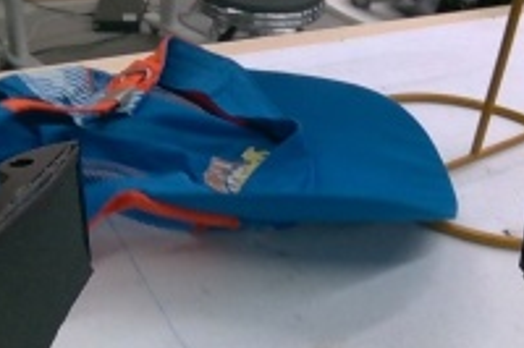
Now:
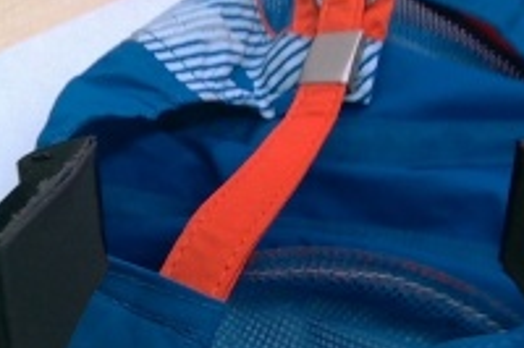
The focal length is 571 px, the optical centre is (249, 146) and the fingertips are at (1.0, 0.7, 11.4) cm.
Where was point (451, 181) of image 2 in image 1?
[163, 146]
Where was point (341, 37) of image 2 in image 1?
[124, 89]
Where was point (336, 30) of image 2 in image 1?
[123, 87]
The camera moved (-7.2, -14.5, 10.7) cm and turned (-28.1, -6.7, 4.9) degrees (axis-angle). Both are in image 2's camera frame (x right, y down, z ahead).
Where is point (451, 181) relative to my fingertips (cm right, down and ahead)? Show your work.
Same point in image 1: (163, 146)
Lens distortion: small
With the camera's turn undone = (163, 146) rotated by (28.1, 6.7, -4.9) degrees = (212, -151)
Disparity in y = -151 - 181 = -332 px
Pixels from centre = -151 - 146 = -297 px
Depth = (focal length × move down - pixels from centre × move ahead) / disparity = (571 × (-14.5) - (-297) × 10.7) / (-332) = (-8279.5 - (-3177.9)) / (-332) = -5101.6 / (-332) = 15.4 cm
Right of the camera = (x - centre x) × depth / focal length = (451 - 249) × 15.4 / 571 = 5.4 cm
Down from the camera = (y - centre y) × depth / focal length = (181 - 146) × 15.4 / 571 = 0.9 cm
Offset = (right, down, depth) - fingertips = (5.4, 0.9, 15.4) - (1.0, 0.7, 11.4) = (4.4, 0.2, 4.0) cm
If I closed now, would that point be between the fingertips? no
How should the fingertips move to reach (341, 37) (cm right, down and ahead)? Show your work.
Same point in image 1: (124, 89)
Lens distortion: small
With the camera's turn undone = (124, 89) rotated by (28.1, 6.7, -4.9) degrees = (158, -220)
Disparity in y = -220 - 37 = -257 px
Pixels from centre = -220 - 146 = -366 px
Depth = (focal length × move down - pixels from centre × move ahead) / disparity = (571 × (-14.5) - (-366) × 10.7) / (-257) = (-8279.5 - (-3916.2)) / (-257) = -4363.3 / (-257) = 17.0 cm
Right of the camera = (x - centre x) × depth / focal length = (341 - 249) × 17.0 / 571 = 2.7 cm
Down from the camera = (y - centre y) × depth / focal length = (37 - 146) × 17.0 / 571 = -3.2 cm
Offset = (right, down, depth) - fingertips = (2.7, -3.2, 17.0) - (1.0, 0.7, 11.4) = (1.7, -3.9, 5.6) cm
If I closed now, would that point be between the fingertips? no
